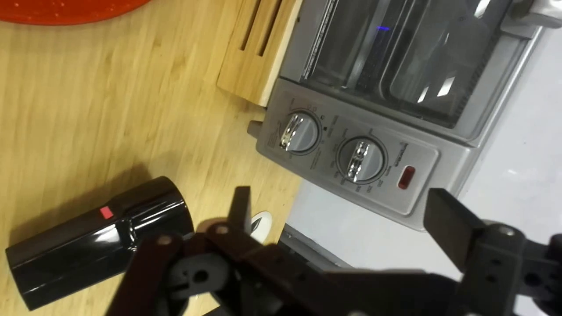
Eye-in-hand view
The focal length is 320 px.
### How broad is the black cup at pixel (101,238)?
6.1 centimeters.

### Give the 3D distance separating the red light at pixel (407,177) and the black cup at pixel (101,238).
26.2 centimeters.

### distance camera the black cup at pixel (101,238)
27.1 centimeters.

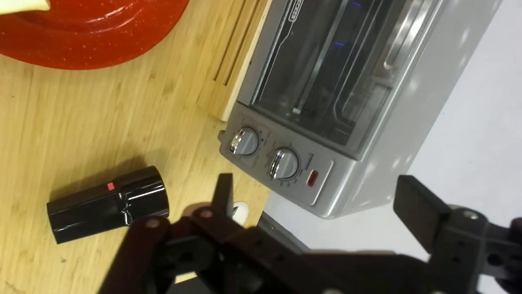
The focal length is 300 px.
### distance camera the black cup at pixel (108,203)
37.7 centimeters.

